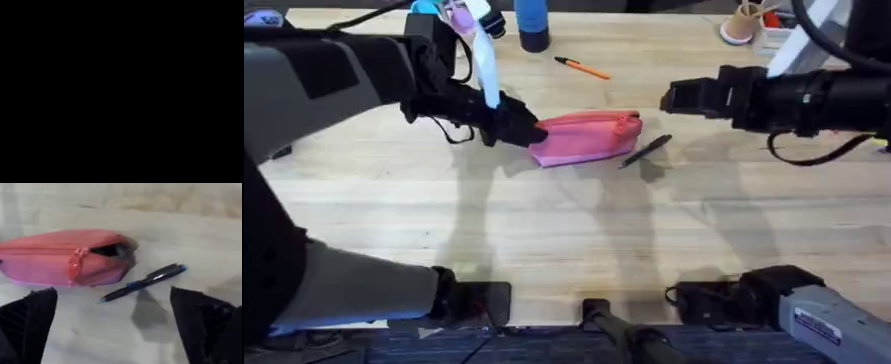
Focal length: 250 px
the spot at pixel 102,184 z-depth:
41.0 cm
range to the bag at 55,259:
33.1 cm
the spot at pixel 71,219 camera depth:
42.3 cm
